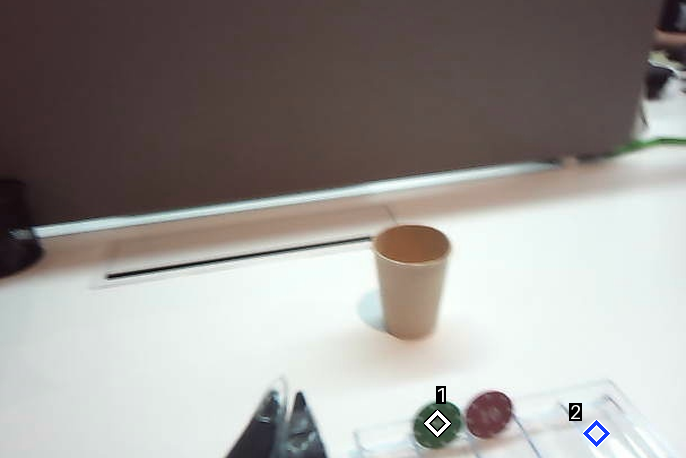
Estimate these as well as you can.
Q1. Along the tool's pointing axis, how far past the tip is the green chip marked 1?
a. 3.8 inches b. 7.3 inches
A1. b

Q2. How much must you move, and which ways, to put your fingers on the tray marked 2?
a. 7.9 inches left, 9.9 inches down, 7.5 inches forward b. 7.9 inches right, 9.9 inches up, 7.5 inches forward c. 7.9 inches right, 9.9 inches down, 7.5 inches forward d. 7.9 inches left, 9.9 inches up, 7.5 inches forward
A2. c

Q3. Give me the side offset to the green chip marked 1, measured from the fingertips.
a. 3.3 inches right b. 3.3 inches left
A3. a

